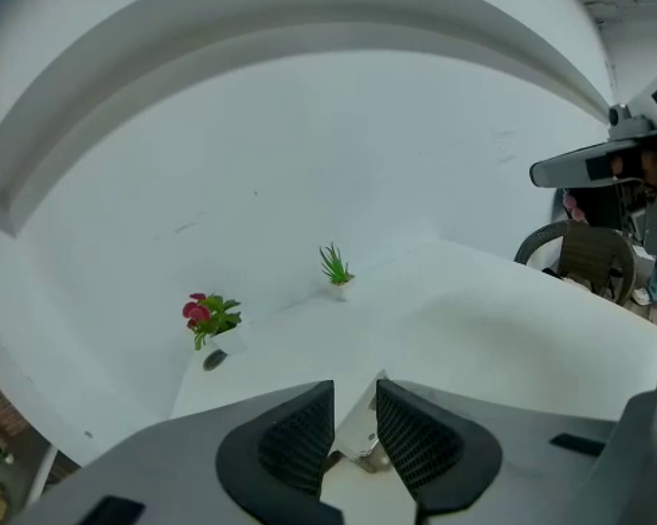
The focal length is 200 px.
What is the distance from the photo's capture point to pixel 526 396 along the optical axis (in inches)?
5.55

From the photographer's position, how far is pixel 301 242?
1.663 feet

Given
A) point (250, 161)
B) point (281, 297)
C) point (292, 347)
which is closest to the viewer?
point (292, 347)

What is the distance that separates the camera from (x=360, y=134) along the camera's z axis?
0.47m

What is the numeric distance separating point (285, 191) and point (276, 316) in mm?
311

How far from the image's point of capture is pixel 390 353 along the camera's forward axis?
29.0 cm

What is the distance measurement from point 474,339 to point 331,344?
0.25 m

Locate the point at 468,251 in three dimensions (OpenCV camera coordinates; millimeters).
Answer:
(380, -38, 481)

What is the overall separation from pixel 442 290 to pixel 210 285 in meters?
0.54

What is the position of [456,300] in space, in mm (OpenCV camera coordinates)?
(245, 69, 339)

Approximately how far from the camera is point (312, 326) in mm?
425

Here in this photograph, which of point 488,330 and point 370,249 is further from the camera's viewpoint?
point 370,249

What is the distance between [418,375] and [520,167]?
3.359ft

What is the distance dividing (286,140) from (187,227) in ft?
0.98

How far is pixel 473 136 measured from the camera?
21.58 inches

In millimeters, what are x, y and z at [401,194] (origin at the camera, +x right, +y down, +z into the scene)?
(200, -197, 539)

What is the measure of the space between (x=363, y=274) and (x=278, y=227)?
25.7cm

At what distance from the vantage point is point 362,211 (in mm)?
526

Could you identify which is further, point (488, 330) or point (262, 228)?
point (262, 228)

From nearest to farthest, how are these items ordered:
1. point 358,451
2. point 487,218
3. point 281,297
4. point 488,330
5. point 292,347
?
point 358,451
point 488,330
point 292,347
point 281,297
point 487,218

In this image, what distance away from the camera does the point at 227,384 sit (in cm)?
34.6

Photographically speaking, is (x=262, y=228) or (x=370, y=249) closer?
(x=262, y=228)

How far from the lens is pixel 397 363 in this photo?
0.27 metres
